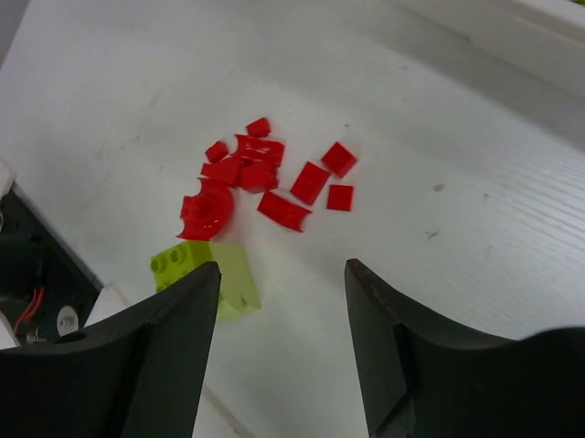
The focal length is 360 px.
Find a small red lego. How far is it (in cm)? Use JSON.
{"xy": [281, 210], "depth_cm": 23.2}
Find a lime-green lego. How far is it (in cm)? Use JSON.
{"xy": [175, 262], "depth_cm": 20.7}
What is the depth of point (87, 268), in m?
0.33
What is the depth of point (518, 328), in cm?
17.9
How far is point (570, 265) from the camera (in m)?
0.17
